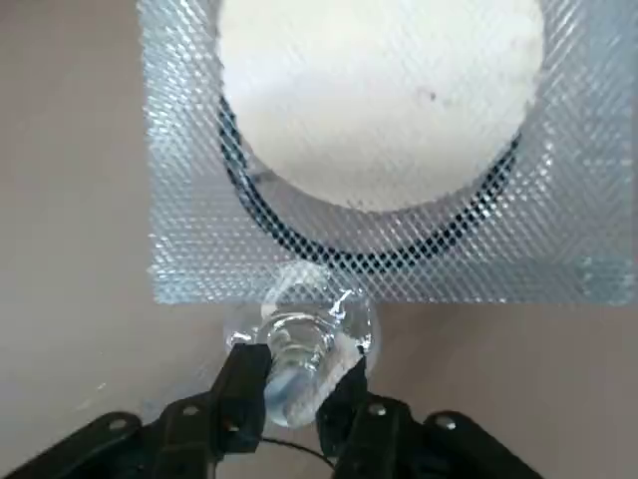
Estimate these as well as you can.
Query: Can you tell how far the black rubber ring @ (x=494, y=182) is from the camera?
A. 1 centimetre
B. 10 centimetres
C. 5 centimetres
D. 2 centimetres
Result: B. 10 centimetres
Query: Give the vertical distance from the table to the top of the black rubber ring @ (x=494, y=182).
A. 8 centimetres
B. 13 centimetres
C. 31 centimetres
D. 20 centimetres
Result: B. 13 centimetres
